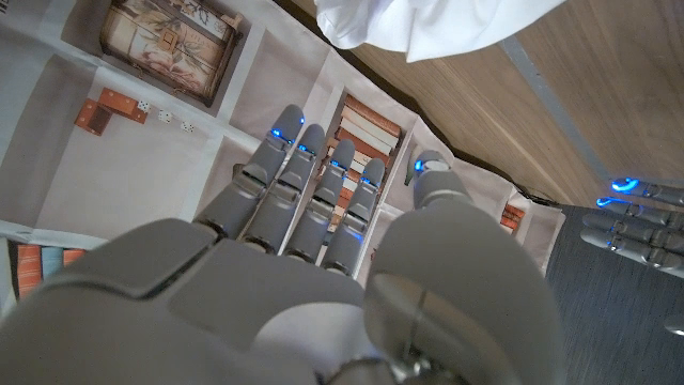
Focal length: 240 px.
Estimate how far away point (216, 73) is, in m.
0.346
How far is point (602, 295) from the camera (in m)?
1.391
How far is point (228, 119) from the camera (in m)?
0.360
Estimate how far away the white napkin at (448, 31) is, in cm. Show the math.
Actual size ≈ 15.6 cm
Endpoints: (322, 31), (518, 31)
Size in the image = 518 − 322 = 196 px
Depth = focal length × actual size ÷ size in the image = 240 × 15.6 ÷ 196 = 19.1 cm
